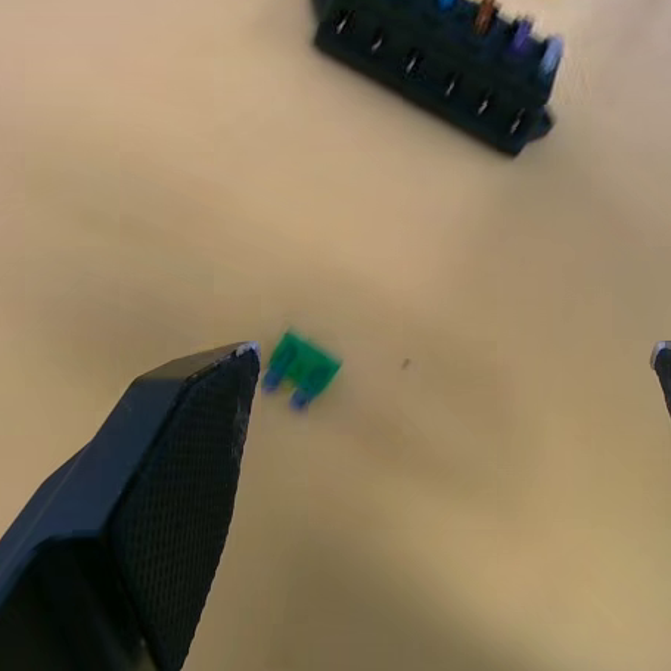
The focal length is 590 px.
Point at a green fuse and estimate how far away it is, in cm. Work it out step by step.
Location: (298, 364)
Endpoints: (271, 356), (326, 387)
Size in the image = sqrt((326 - 271)^2 + (387 - 356)^2) = 63 px
Real size ≈ 1.7 cm
Depth = focal length * real size / size in the image = 590 * 1.7 / 63 = 15.9 cm
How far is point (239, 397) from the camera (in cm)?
9.1
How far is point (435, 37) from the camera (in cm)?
21.4
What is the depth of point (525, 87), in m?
0.220
